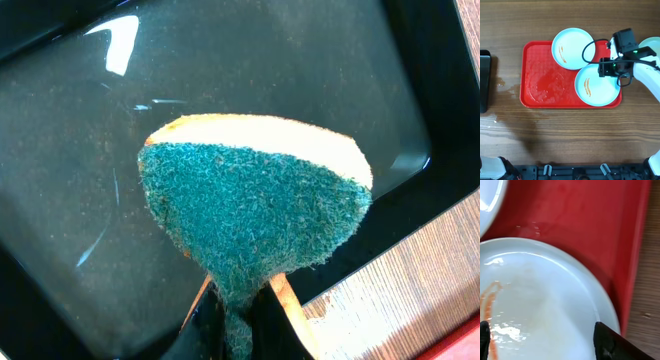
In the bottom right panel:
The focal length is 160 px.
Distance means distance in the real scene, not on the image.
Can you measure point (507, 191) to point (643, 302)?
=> about 16.1 cm
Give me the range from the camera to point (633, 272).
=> about 14.1 cm
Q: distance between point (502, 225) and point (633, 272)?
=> about 12.4 cm
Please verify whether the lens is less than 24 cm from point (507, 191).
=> yes
